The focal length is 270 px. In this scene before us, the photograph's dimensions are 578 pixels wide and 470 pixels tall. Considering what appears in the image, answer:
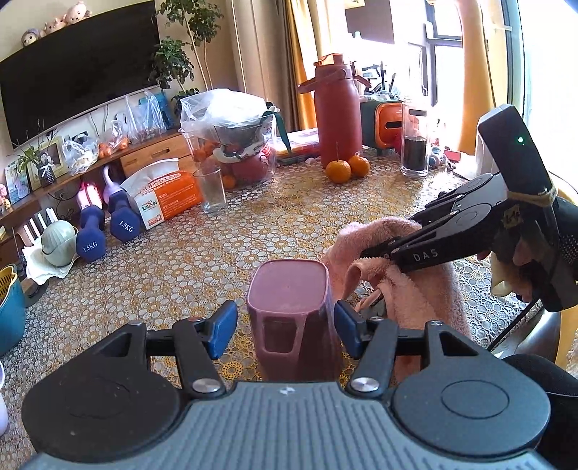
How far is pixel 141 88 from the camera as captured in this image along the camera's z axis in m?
1.358

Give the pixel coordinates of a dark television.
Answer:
(72,72)

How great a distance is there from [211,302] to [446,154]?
0.661 metres

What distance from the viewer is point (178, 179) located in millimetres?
479

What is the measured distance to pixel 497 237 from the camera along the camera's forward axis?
0.145 metres

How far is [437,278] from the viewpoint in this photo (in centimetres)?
18.6

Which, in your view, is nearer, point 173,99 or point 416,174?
point 416,174

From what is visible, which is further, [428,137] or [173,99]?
[173,99]

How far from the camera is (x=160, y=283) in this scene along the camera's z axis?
33.8 cm

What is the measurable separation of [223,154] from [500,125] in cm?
50.8

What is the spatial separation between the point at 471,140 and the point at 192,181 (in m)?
0.980

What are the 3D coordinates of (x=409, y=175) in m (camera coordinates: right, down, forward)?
(0.264, -0.139, 0.523)

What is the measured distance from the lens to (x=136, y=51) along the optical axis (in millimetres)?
1213

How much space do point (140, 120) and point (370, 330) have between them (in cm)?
181.3

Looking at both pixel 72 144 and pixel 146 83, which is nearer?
pixel 72 144

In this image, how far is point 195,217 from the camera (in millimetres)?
484

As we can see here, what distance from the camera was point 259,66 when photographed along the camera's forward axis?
1446 mm

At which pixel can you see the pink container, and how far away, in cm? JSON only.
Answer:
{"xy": [292, 310], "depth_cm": 15.0}

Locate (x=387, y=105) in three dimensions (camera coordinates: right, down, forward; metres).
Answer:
(0.251, -0.334, 0.573)
